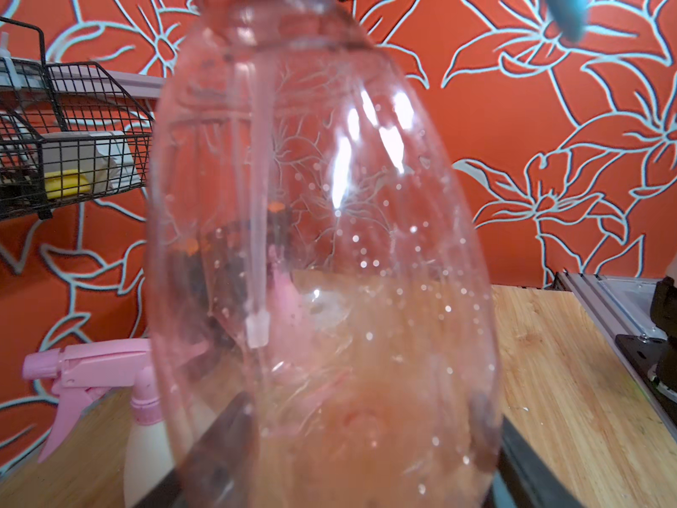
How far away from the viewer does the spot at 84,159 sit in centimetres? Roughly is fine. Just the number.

29

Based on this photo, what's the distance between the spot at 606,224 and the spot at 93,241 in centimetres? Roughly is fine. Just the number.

92

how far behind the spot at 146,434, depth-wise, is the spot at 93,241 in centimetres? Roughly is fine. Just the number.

22

